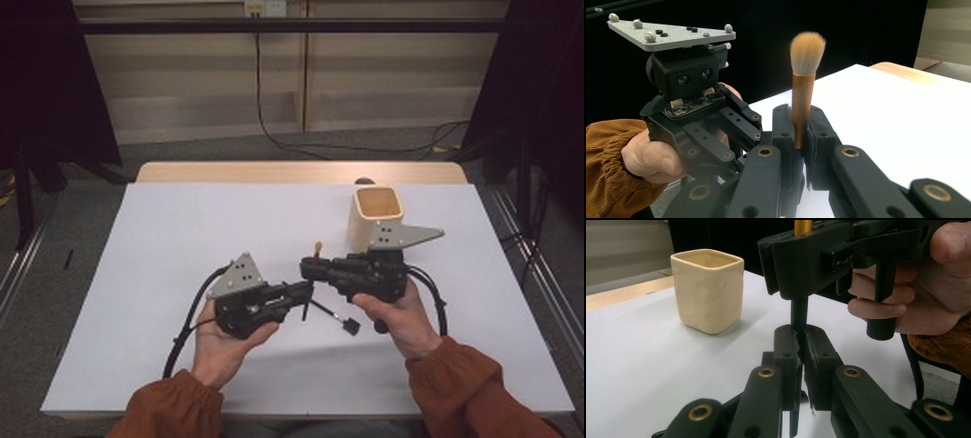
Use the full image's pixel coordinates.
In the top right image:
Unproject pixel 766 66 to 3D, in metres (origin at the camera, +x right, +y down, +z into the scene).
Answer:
(-0.054, -0.201, 0.935)

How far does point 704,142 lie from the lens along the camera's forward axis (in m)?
0.129

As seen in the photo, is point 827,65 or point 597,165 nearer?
point 597,165

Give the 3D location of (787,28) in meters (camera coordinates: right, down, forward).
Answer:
(0.044, -0.375, 0.916)

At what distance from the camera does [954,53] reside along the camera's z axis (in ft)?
4.129

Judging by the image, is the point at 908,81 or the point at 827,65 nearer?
the point at 908,81

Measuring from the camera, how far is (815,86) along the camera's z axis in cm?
52.6

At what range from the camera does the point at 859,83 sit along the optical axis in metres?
0.482

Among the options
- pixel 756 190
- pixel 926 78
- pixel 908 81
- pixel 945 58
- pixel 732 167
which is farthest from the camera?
pixel 945 58

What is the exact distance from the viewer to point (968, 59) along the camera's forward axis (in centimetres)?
121.0

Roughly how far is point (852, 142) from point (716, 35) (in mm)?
273

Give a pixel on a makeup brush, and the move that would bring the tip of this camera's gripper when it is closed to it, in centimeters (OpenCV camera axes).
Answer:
(803, 85), offset (0.1, -1.8, -3.2)

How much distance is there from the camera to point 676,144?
0.412 feet

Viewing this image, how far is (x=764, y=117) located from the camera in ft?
1.482

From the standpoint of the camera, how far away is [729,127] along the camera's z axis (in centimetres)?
15.8

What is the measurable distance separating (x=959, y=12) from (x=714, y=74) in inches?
63.52

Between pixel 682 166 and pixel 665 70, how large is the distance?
0.063 m

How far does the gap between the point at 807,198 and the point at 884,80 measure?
35.4 cm
